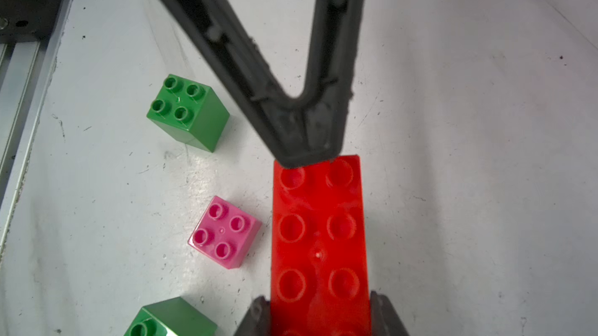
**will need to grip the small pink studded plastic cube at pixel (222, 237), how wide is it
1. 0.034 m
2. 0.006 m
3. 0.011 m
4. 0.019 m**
1

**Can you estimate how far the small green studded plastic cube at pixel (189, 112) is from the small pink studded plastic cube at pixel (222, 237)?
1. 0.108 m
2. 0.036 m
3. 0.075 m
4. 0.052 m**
3

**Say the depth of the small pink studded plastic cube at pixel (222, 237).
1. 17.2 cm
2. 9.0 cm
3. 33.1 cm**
1

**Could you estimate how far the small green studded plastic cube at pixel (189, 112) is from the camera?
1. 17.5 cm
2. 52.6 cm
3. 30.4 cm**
1

